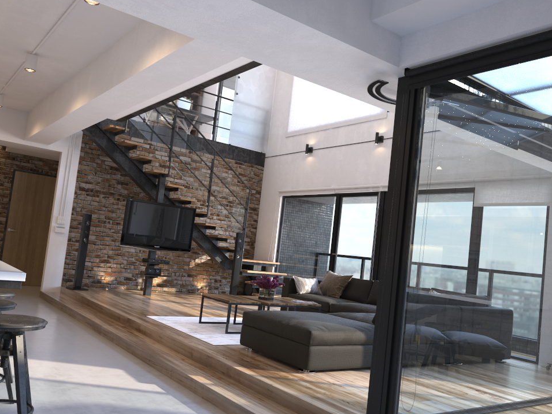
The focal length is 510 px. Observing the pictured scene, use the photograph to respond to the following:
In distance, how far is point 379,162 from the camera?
8.05 m

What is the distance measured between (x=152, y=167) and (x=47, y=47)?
168 inches

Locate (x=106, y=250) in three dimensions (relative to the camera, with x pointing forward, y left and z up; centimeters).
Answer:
(872, 289, -74)

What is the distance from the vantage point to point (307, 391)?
11.4ft

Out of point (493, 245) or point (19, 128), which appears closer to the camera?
point (493, 245)

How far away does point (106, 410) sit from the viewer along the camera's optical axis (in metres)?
3.24

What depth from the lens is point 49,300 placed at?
25.1 ft

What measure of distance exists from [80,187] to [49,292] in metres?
1.75

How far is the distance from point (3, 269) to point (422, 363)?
213cm

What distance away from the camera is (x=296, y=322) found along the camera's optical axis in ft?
13.9

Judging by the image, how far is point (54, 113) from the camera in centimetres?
647

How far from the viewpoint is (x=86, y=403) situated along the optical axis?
3.34 m

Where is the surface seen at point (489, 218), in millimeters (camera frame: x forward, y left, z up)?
(2555, -1064, -56)

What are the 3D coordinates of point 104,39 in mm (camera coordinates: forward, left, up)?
(4689, 1562, 1523)

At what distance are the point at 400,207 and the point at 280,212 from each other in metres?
7.08

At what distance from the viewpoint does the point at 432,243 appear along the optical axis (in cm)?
281

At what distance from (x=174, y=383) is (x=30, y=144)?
5.57 metres

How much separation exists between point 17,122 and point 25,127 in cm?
12

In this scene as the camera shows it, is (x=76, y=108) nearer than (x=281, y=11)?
No

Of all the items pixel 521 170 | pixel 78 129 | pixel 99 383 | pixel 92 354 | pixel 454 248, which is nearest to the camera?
pixel 521 170

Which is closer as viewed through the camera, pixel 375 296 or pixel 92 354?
pixel 92 354

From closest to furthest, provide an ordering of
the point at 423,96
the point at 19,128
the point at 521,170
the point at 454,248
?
the point at 521,170 → the point at 454,248 → the point at 423,96 → the point at 19,128

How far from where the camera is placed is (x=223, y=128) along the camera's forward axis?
10198 millimetres
